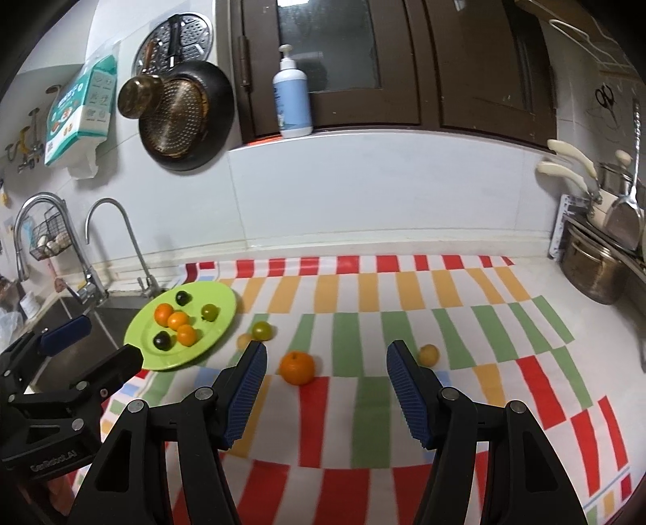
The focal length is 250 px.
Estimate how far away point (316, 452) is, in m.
0.193
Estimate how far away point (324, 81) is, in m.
0.376
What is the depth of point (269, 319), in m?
0.368
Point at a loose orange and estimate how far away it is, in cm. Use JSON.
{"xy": [298, 366], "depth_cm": 24.8}
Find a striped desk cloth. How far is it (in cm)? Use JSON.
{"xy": [404, 323], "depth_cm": 33.1}
